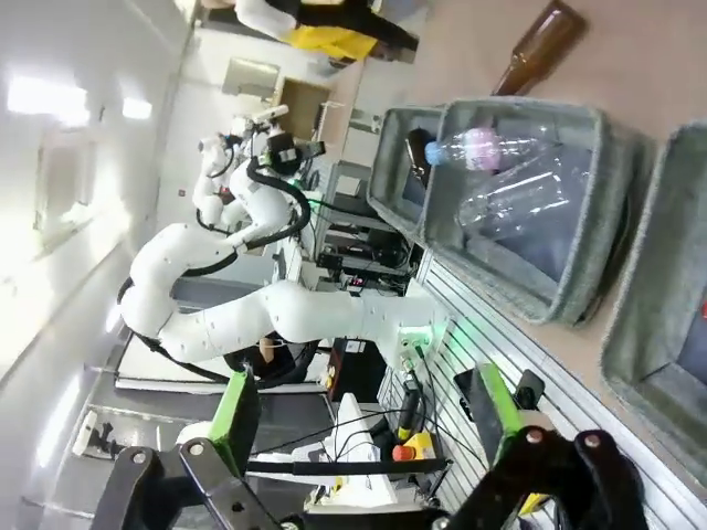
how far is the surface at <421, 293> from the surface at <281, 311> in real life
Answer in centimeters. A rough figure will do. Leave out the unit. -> 36
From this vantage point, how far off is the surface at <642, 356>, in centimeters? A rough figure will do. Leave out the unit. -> 29
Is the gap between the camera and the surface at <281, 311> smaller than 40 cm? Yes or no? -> no
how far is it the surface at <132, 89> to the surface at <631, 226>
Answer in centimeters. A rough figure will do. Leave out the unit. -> 425
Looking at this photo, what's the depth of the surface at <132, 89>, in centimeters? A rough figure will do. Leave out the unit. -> 328
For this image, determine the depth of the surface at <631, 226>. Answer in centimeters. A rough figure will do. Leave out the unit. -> 34
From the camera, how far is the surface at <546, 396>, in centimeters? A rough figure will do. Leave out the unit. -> 59
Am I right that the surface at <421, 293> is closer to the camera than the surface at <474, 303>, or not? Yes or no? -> no
